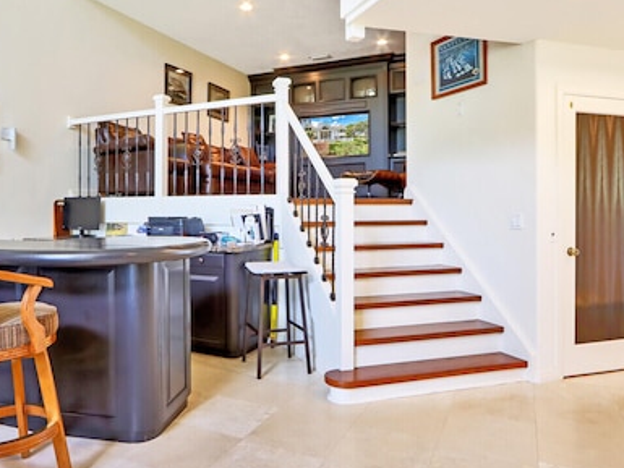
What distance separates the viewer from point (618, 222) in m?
4.01

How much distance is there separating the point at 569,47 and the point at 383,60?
414 cm

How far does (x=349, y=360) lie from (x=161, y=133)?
9.63ft

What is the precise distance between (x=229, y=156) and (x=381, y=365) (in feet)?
11.6

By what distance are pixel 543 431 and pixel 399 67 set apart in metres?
5.79

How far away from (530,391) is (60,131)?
191 inches

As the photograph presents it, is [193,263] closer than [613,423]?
No

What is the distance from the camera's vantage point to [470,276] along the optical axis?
4.19m

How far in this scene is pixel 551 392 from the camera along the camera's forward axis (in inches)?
138

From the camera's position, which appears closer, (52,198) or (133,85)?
(52,198)

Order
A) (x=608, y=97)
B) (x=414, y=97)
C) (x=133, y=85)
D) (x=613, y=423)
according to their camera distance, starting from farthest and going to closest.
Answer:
(x=133, y=85)
(x=414, y=97)
(x=608, y=97)
(x=613, y=423)

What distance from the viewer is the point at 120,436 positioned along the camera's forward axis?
7.95ft

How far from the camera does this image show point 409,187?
501cm

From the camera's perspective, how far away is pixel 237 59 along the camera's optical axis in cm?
770

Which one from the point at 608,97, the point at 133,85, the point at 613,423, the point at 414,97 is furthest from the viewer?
the point at 133,85

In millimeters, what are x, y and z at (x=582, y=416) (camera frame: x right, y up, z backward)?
(1523, -1029, -3113)

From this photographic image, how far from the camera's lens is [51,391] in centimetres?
199

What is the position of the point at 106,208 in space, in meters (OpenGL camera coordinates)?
(-2.16, 0.27, -4.99)

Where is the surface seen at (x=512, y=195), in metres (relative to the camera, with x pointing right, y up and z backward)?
(1.45, 0.30, -3.80)

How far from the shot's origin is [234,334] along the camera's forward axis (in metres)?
3.88

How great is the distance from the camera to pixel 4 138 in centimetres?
440

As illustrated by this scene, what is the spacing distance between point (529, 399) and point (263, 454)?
183cm
